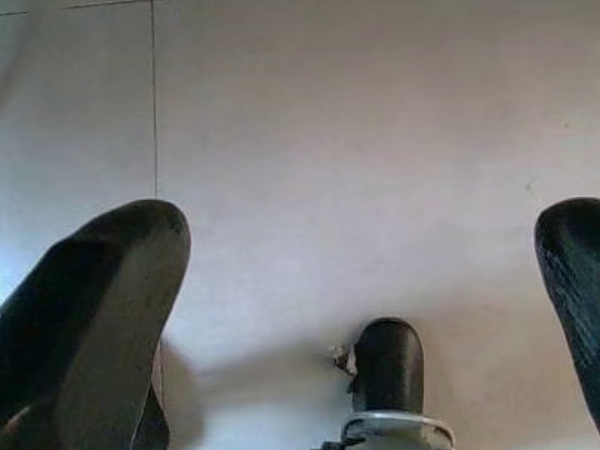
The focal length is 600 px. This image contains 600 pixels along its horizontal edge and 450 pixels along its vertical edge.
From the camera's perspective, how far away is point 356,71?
641mm

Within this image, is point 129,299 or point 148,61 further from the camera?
point 148,61

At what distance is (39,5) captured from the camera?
686 mm

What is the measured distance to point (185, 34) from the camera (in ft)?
2.180

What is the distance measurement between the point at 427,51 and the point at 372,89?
0.237 ft

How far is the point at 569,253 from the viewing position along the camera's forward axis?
88 millimetres

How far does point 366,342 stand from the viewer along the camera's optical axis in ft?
2.063

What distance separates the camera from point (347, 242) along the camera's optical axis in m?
0.646

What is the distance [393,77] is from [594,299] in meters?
0.581

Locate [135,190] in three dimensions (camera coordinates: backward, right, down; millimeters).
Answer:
(-672, -184, -39)

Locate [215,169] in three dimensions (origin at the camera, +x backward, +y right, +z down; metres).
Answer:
(-0.661, -0.093, -0.062)

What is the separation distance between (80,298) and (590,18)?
677 mm

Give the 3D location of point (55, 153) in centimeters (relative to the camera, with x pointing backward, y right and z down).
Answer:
(-68.2, -27.9, -8.2)

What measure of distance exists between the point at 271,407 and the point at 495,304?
26.1 cm

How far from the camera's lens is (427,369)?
643mm

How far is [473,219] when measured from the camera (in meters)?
0.629

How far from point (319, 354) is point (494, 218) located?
0.234 metres

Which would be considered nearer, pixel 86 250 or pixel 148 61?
pixel 86 250

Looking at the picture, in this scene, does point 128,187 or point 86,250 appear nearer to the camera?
point 86,250

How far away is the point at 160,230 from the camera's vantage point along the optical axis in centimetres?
9.1
